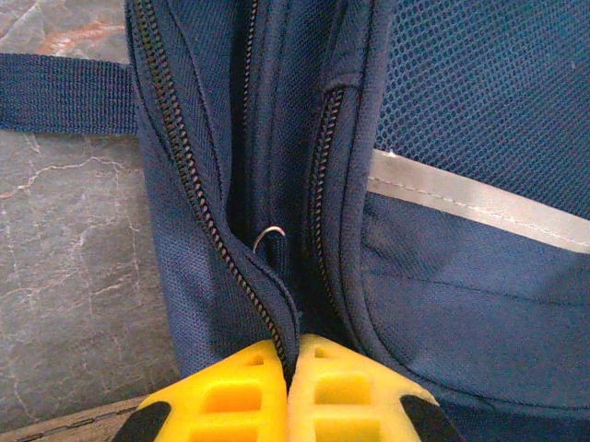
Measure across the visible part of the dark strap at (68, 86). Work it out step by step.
Actual size ≈ 2.4 cm
Edges: (67, 132), (69, 58)
Size in pixels = sqrt((69 - 67)^2 + (132 - 58)^2) = 74 px
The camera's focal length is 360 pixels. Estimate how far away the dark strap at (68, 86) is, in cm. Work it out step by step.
Depth = focal length * actual size / size in pixels = 360 * 2.4 / 74 = 11.7 cm
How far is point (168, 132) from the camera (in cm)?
7.9
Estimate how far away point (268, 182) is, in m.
0.093
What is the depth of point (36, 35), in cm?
12.3
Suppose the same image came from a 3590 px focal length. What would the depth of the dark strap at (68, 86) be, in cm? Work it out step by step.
Depth = focal length * actual size / size in pixels = 3590 * 2.4 / 74 = 116.4 cm
